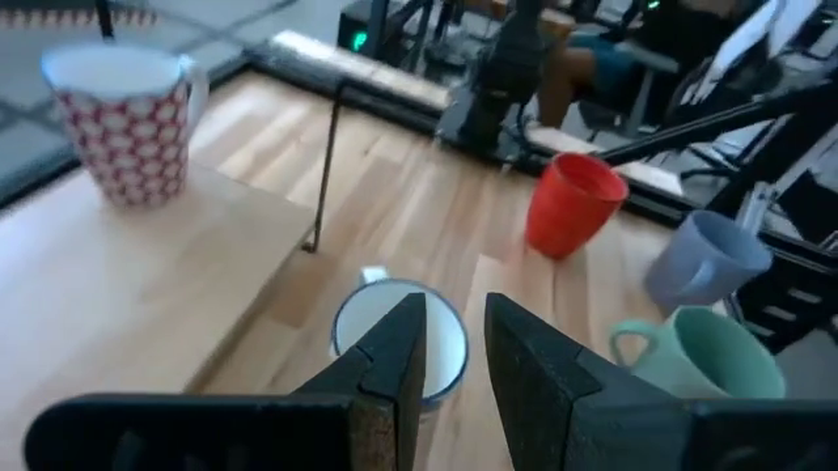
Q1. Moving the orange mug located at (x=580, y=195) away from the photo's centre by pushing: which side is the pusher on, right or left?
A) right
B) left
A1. B

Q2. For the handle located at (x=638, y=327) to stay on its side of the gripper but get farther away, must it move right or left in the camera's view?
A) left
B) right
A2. B

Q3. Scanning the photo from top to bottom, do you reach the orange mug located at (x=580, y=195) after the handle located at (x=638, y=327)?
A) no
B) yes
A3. A

